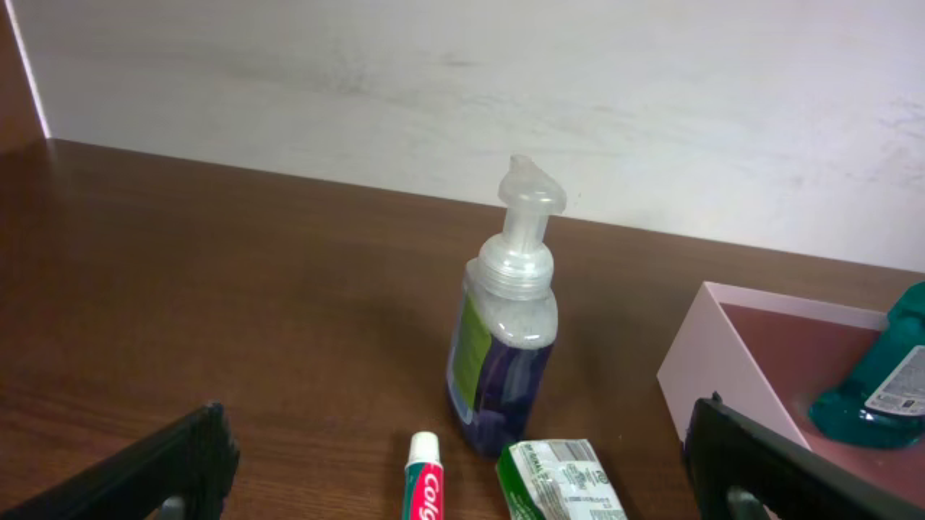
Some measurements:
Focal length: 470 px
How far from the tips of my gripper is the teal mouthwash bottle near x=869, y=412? 36.9 cm.
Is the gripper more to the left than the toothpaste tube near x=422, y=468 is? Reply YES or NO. NO.
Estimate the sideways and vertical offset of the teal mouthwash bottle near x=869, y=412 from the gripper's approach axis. Right: 28.2 cm, down: 16.4 cm.
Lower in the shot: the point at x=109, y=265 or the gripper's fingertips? The gripper's fingertips.
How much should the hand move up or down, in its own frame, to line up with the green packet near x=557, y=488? Down: 13.5 cm.
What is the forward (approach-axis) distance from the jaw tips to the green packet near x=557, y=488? 9.1 cm.
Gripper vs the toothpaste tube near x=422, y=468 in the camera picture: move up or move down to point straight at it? Down.
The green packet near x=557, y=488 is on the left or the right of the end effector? Right.
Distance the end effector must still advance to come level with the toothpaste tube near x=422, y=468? 10.5 cm.
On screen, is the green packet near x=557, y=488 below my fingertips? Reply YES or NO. YES.
